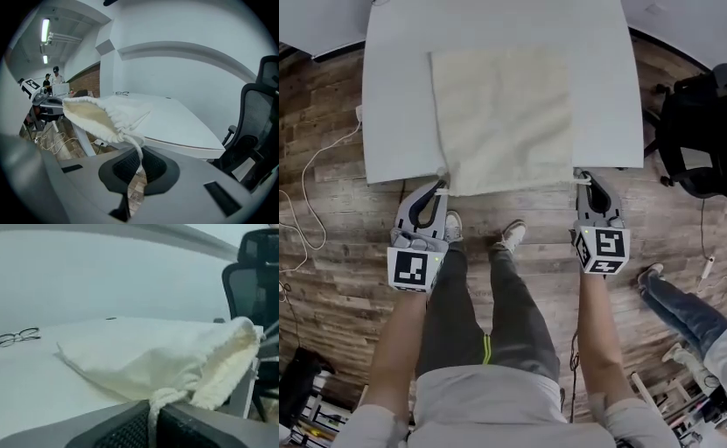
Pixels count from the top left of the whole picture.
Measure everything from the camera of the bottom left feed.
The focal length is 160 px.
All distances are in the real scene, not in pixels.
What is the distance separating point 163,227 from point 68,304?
101.2 centimetres

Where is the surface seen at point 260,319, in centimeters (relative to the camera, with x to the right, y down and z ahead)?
(65.6, -8.3, 72.4)

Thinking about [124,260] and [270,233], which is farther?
[124,260]

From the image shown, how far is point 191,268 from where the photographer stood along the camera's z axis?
56.96 inches

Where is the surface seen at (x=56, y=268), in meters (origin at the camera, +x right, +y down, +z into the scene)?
(-0.505, -0.395, 0.850)

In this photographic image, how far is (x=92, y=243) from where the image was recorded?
0.938m

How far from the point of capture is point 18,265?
73.4 cm

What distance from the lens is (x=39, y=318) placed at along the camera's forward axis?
33.35 inches

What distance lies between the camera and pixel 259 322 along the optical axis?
734 millimetres

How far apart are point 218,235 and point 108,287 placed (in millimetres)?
1402

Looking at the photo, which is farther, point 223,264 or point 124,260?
point 223,264

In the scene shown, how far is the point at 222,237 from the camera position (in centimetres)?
147.8

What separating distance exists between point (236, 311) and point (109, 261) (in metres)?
0.874

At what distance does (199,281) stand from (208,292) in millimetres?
189

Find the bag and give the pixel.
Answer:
(159, 357)

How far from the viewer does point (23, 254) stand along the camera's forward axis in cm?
73.7

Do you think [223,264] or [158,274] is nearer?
[158,274]

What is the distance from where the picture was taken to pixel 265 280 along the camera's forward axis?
627 mm
